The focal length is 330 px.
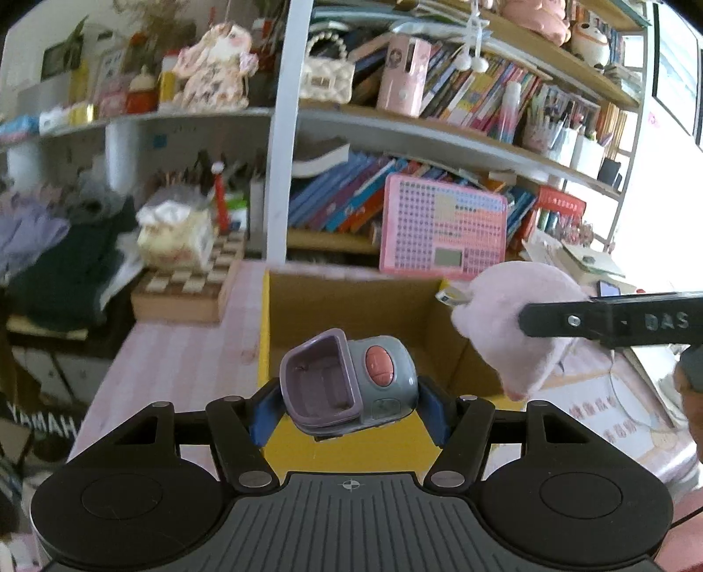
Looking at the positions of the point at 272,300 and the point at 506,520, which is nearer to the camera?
the point at 506,520

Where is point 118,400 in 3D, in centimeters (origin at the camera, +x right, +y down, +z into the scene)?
(-28.0, 11.6, 30.3)

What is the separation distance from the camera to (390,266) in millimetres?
682

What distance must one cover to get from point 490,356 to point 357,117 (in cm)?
63.0

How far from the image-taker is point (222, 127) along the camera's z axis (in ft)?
2.46

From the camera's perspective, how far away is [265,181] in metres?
0.65

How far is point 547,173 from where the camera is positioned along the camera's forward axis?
36.75 inches

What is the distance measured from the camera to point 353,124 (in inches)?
30.73

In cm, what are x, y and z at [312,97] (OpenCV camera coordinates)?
(-7.6, -38.2, 52.2)

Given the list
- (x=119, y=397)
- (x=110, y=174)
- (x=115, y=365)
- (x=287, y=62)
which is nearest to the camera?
(x=119, y=397)

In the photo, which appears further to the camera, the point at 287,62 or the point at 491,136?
the point at 491,136

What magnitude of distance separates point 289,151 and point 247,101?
0.13 m

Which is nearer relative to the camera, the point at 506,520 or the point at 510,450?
the point at 506,520

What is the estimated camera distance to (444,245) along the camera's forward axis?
2.300ft

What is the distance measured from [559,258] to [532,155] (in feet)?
0.87

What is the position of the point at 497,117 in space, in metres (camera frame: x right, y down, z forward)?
(0.338, -0.436, 0.627)

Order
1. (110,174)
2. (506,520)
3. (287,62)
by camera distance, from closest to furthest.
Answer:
(506,520) → (287,62) → (110,174)

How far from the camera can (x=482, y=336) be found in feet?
0.62

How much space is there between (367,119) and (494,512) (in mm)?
741

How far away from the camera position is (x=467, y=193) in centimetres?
69.5

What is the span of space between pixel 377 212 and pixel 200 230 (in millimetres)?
401

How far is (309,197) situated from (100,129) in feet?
2.30

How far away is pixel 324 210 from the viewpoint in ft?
2.34
